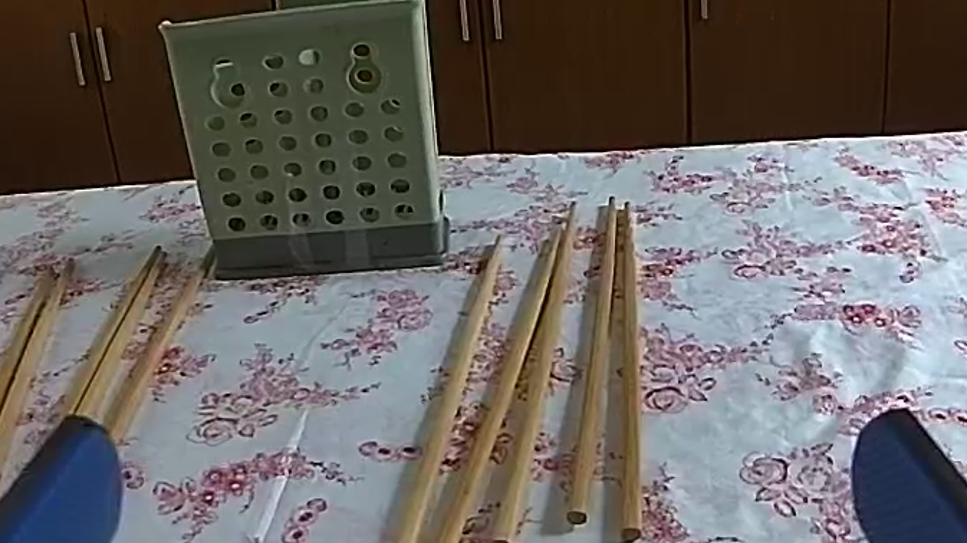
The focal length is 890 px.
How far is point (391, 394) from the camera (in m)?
0.346
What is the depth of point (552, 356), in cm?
35.9
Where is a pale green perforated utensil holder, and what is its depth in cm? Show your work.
Location: (315, 147)
Opposite edges: (186, 141), (437, 119)
Span in pixels = √((437 − 186)² + (141 − 119)²) = 252 px
Physical span ≈ 12.7 cm
Distance = focal length × physical span / span in pixels = 890 × 12.7 / 252 = 44.9 cm
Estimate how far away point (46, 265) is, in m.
0.479
